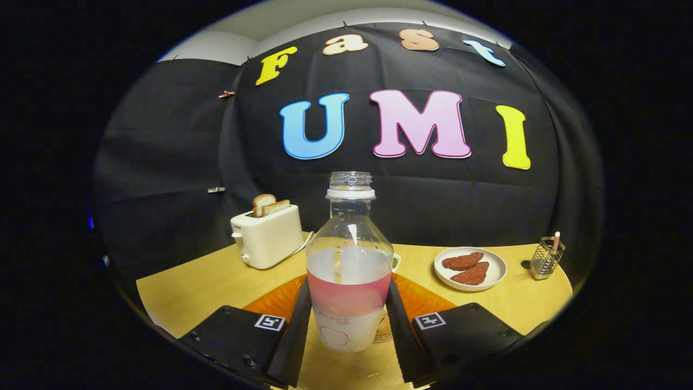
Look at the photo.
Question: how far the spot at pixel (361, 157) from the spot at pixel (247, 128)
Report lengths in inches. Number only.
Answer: 26.9

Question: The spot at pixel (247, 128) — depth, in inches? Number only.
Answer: 30.0

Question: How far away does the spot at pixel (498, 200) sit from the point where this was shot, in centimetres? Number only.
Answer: 47.7

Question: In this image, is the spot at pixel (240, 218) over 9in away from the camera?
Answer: yes

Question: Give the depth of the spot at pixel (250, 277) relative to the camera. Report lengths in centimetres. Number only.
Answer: 37.5

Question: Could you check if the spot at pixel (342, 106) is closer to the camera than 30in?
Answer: yes

